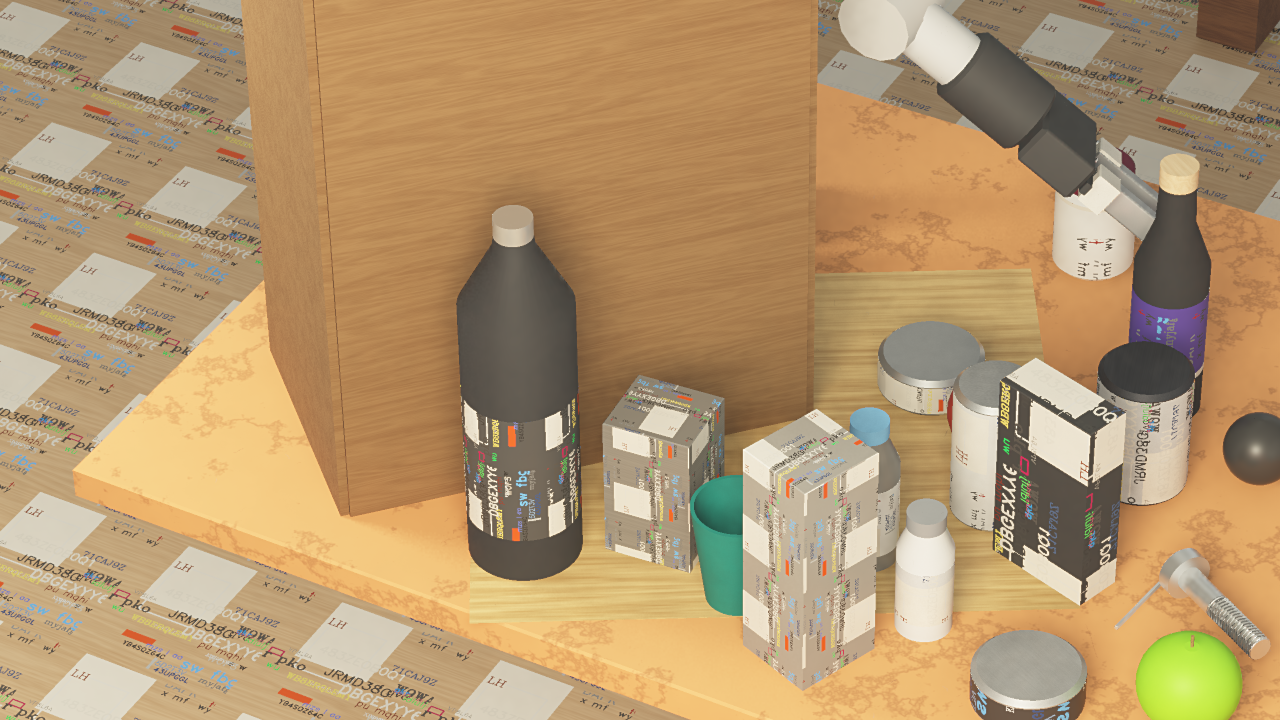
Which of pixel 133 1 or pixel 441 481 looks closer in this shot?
pixel 441 481

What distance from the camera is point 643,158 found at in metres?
3.37

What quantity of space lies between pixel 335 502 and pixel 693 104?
1.419ft

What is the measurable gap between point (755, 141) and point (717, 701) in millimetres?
423

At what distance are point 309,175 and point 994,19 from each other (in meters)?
1.96

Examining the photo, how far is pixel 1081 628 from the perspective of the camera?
11.088 ft

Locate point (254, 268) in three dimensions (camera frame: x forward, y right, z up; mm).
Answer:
(4797, -409, 97)

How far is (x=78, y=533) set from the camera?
4.46m

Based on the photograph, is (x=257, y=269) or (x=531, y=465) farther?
(x=257, y=269)

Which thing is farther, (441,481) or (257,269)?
(257,269)

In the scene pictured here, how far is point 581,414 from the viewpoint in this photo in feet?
11.50

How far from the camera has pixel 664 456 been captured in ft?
11.07

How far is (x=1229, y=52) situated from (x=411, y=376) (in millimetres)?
1891

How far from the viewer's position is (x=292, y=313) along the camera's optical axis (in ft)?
11.53

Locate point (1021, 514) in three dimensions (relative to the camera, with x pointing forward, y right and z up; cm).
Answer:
(340.2, 28.7, -11.6)

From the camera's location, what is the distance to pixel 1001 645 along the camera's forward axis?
331.4 centimetres

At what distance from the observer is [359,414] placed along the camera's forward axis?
3434 mm

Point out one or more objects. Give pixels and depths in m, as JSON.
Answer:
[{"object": "box", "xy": [659, 469], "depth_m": 3.383}]
